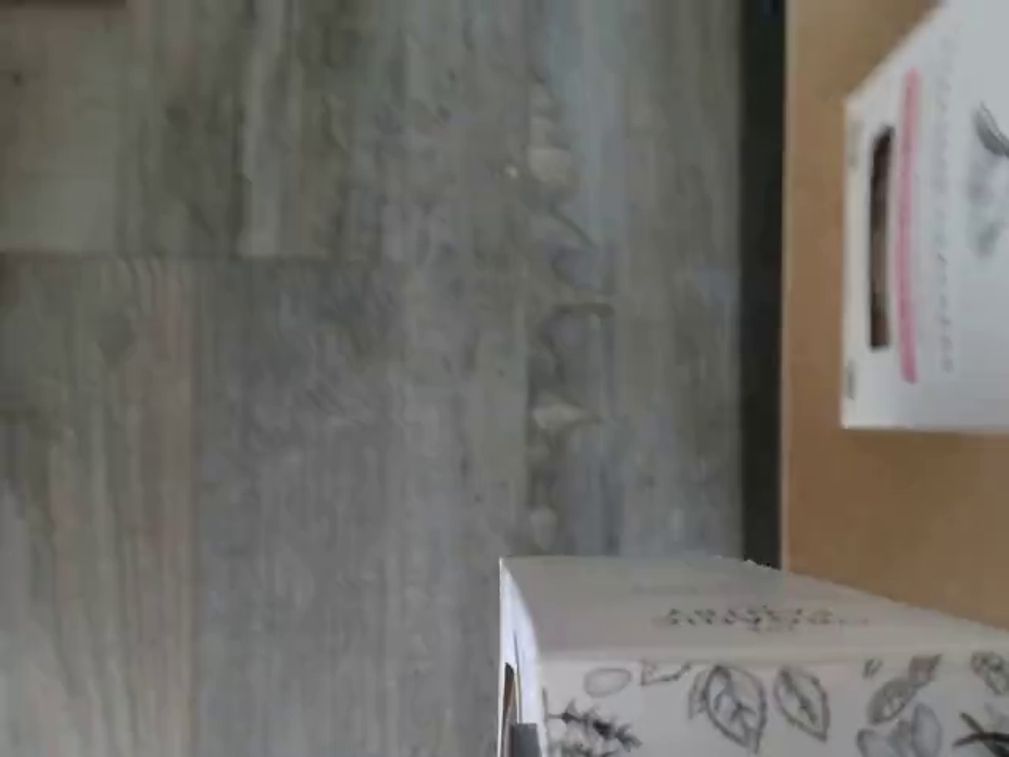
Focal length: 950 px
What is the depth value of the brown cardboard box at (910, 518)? 35.0 centimeters
